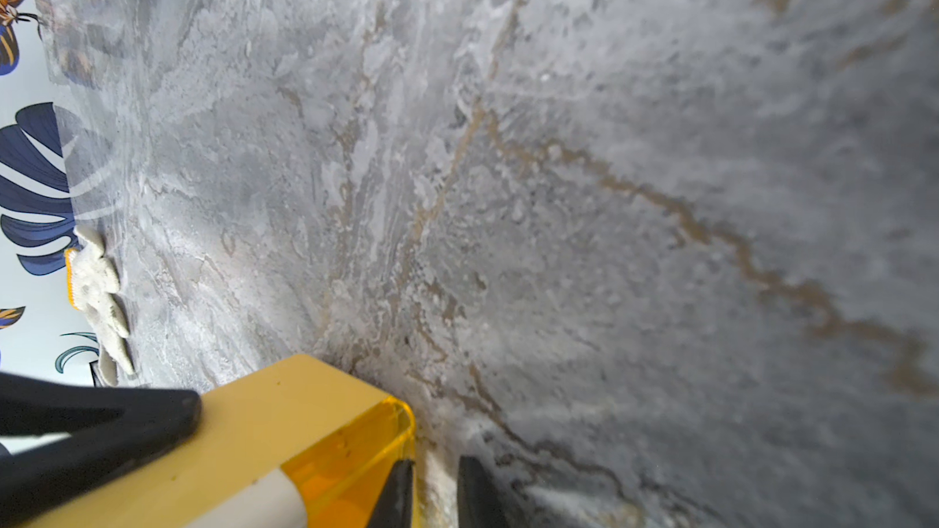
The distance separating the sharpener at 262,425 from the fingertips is 4.8 centimeters.
